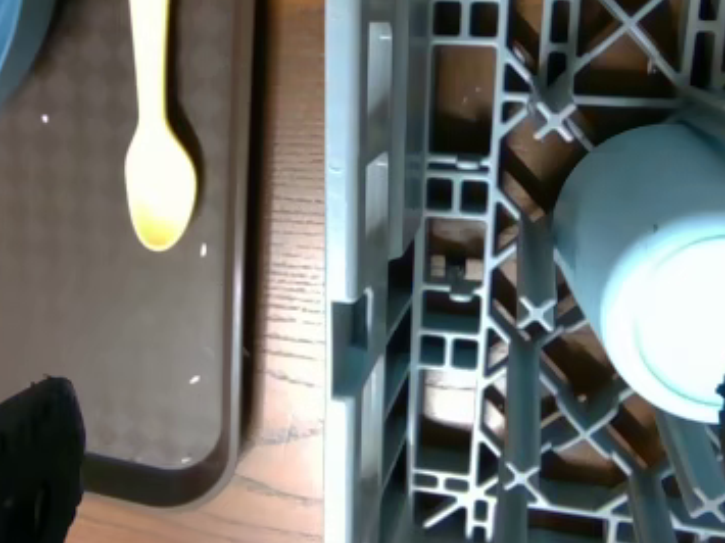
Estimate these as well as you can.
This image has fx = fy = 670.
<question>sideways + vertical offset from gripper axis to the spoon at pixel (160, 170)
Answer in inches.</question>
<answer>The in-plane displacement from the gripper axis to the spoon at pixel (160, 170) amounts to 3.9in left and 1.6in down.</answer>
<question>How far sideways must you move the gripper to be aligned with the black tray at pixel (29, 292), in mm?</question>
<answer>178mm left to line up with the black tray at pixel (29, 292).</answer>
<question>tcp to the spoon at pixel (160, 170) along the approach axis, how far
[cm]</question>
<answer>It's 19.3cm.</answer>
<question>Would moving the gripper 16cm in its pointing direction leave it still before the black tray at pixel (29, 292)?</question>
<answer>Yes.</answer>
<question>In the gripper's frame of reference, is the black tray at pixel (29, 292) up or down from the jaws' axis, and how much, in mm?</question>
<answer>The TCP, moving up or down in the gripper frame to center on the black tray at pixel (29, 292), needs to go 111mm down.</answer>
